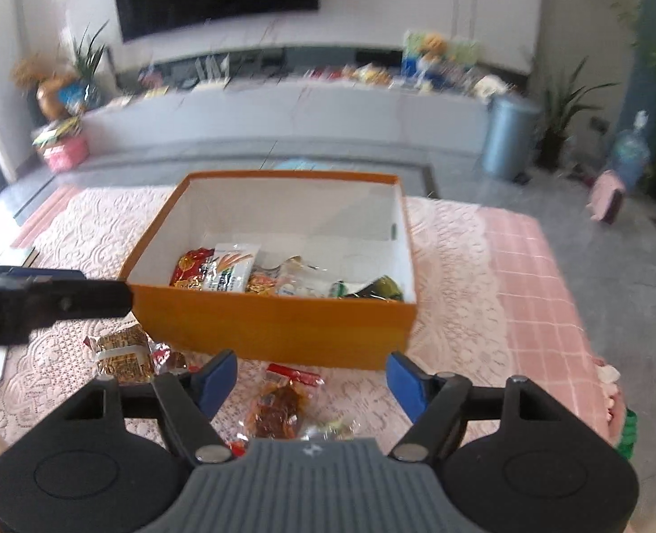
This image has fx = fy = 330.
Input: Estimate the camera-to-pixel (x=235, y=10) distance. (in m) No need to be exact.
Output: Depth: 1.3 m.
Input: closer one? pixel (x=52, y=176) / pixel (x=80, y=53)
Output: That would be pixel (x=80, y=53).
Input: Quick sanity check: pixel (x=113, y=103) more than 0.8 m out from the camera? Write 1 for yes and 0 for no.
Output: 1
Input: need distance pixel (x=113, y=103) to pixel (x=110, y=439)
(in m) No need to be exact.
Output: About 2.3 m apart.
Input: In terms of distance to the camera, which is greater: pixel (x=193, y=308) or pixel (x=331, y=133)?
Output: Pixel (x=331, y=133).
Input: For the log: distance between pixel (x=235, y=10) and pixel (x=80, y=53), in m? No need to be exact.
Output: I'd say 1.2 m.
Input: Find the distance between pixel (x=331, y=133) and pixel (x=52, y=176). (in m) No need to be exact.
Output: Approximately 2.0 m.
